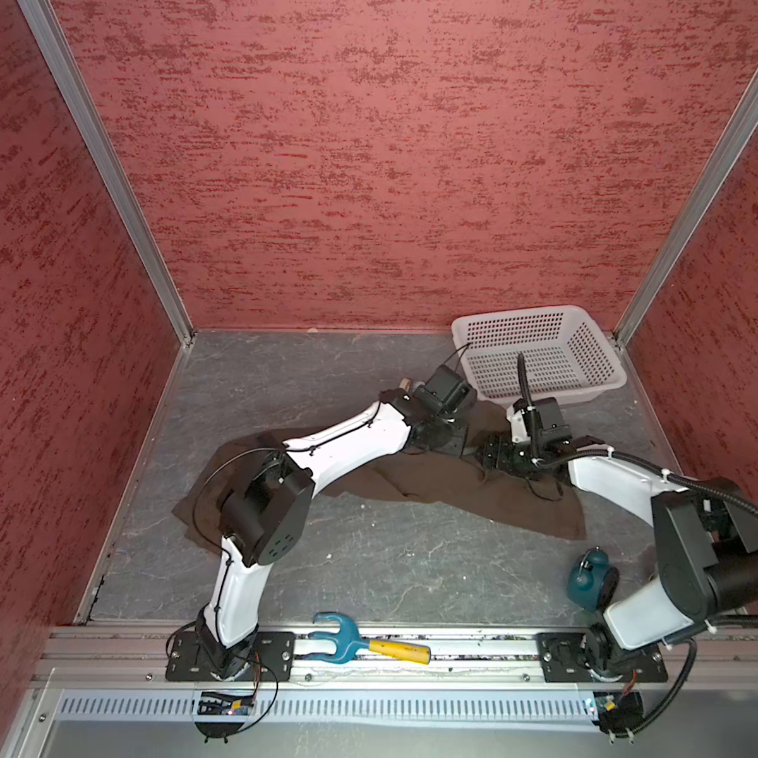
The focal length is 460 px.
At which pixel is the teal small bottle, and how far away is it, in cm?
(585, 582), 75.9 cm
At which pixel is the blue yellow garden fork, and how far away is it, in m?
(347, 634), 0.765 m
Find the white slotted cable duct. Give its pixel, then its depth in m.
(430, 707), 0.715 m
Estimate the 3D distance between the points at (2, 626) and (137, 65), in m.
0.919
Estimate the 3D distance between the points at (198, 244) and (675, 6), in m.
0.994
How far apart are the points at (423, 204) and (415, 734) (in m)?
0.952
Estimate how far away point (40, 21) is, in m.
0.720
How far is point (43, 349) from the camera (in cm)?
75.2
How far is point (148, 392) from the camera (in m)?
1.090
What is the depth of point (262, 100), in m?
0.820
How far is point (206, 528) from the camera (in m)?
0.871
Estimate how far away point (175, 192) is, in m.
0.966
